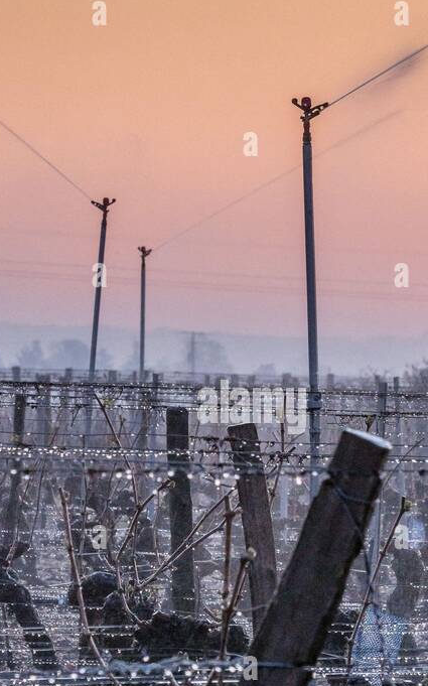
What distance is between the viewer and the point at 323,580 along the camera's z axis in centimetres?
362

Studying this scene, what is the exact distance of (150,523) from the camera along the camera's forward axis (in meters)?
17.3

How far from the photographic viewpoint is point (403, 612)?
1539 centimetres

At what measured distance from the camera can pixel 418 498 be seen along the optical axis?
67.9ft

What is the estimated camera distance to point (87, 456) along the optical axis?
10792 mm

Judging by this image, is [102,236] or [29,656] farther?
[102,236]

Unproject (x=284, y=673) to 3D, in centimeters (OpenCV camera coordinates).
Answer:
(18, 84, 360)

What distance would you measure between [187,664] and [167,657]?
11.4ft

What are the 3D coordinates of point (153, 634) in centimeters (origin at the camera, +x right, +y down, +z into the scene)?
(-34, 161, 784)

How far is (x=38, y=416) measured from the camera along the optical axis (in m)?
24.7

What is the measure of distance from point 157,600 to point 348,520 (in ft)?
28.6

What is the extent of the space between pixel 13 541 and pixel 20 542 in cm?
122

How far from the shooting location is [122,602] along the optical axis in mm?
9585

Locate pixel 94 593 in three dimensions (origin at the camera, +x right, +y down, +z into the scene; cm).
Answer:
(-90, 187, 1064)

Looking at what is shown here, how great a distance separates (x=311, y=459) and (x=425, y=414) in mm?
1160

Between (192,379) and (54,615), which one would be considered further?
(192,379)

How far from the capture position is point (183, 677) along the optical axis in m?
6.65

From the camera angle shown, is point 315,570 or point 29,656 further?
point 29,656

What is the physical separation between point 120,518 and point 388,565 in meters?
3.98

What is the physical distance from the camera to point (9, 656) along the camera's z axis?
1183cm

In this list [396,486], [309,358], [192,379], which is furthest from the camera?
[192,379]

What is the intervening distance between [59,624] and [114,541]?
2.56 meters

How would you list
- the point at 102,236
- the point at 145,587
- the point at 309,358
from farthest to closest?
the point at 102,236 > the point at 309,358 > the point at 145,587
